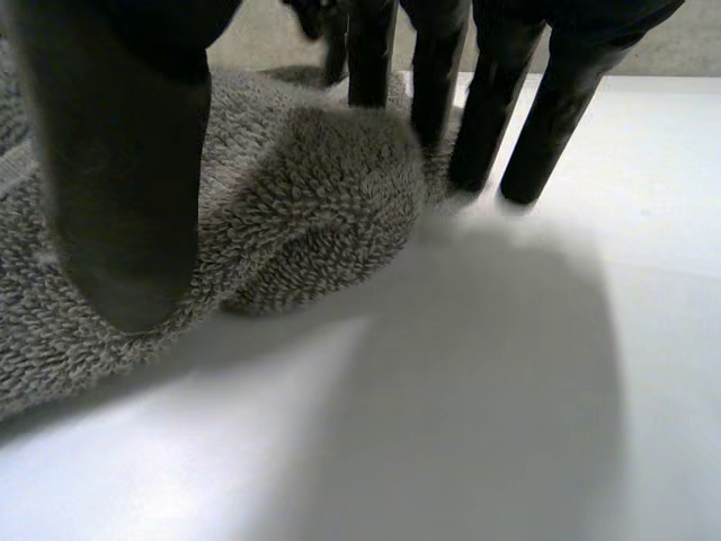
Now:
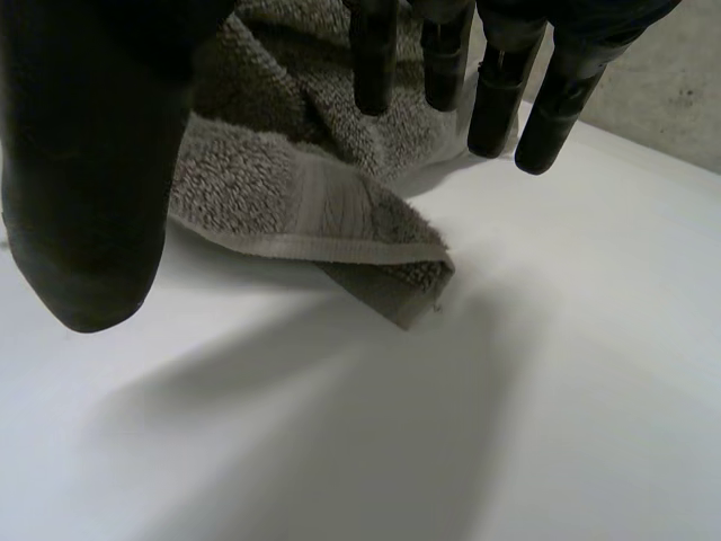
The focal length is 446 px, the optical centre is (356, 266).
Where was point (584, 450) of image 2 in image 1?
out of view
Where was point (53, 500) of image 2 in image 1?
out of view
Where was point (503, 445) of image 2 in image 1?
out of view
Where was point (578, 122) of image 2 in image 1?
hidden
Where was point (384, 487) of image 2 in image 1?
out of view
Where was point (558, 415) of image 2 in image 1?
out of view
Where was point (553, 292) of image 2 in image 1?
[678, 260]
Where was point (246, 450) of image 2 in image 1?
out of view
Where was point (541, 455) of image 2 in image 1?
out of view
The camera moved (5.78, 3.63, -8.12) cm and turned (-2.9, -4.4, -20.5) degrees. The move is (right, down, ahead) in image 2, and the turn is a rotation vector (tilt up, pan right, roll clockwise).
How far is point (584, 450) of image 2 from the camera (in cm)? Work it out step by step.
Match in image 1: out of view, so can't triangulate
Depth by eye ≈ 24.5 cm
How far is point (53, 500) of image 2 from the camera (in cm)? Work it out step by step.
Match in image 1: out of view, so can't triangulate
Depth by eye ≈ 19.4 cm
